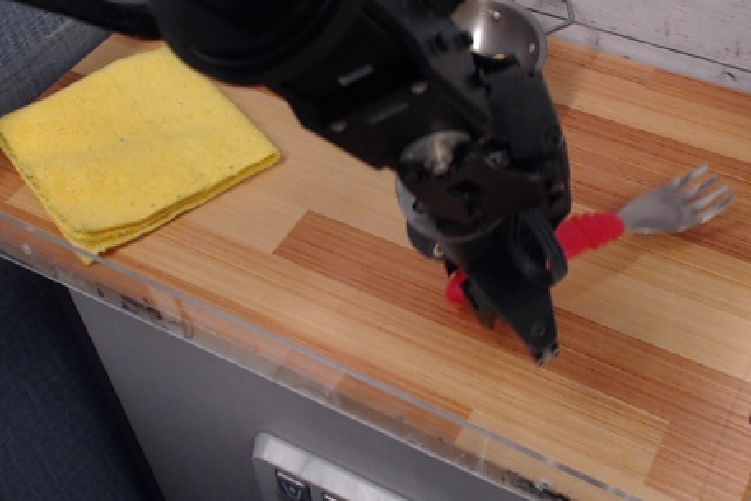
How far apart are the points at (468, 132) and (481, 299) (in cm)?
12.7
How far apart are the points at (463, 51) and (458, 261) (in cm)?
10.7
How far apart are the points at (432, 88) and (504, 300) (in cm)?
14.0
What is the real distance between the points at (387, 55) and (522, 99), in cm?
7.8
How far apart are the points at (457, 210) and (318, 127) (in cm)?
6.2
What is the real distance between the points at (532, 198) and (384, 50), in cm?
8.6
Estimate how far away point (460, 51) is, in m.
0.252
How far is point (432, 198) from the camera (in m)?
0.268
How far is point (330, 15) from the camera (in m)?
0.185
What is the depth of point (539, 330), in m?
0.346
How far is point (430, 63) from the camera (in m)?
0.220
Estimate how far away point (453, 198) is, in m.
0.276
